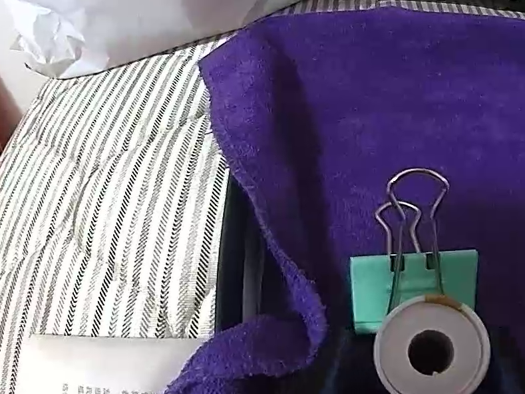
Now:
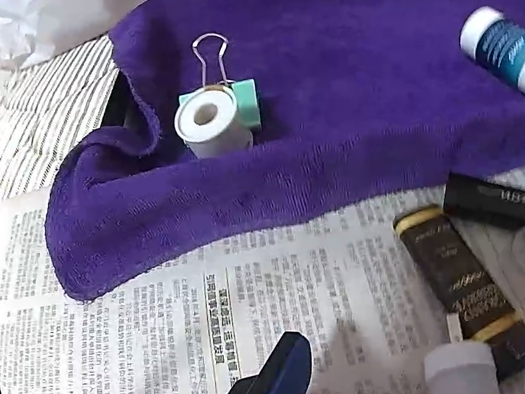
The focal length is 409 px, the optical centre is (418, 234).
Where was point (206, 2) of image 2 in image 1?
[350, 45]
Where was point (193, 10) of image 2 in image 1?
[332, 57]
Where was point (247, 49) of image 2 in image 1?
[417, 141]
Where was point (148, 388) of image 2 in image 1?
out of view
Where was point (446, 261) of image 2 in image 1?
out of view
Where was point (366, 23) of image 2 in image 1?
out of view
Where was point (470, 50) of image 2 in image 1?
out of view
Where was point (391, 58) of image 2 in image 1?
out of view
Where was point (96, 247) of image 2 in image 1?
out of view
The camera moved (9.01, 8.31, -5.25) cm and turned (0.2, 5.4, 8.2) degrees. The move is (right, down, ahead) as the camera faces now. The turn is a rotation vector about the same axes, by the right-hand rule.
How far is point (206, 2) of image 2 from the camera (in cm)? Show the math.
In image 1: (350, 45)
Lens distortion: too large to triangulate
Depth by eye ≈ 23.5 cm
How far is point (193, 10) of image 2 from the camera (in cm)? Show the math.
In image 1: (332, 57)
Lens distortion: too large to triangulate
Depth by eye ≈ 23.2 cm
